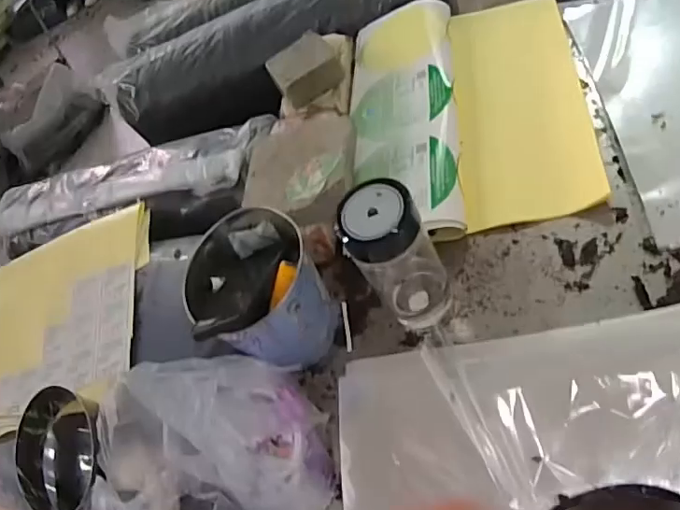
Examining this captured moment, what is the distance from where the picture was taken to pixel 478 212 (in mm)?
700

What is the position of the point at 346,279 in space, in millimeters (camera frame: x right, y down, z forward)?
(7, 31, 739)

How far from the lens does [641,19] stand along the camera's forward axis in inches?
31.08

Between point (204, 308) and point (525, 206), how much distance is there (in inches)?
15.64

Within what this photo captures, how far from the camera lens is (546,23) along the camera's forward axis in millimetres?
835

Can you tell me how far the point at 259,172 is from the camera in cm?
77.2

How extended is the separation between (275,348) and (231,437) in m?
0.117

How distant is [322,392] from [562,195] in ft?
1.222

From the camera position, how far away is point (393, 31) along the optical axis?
95.0 centimetres

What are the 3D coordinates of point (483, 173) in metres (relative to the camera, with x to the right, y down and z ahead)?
(0.187, -0.106, 0.729)

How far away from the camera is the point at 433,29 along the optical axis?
0.905 m

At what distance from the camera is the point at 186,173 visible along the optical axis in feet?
2.870

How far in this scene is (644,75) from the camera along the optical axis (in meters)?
0.710

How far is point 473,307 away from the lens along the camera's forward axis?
25.13 inches

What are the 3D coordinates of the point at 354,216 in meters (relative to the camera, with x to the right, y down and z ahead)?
(0.013, -0.034, 0.523)
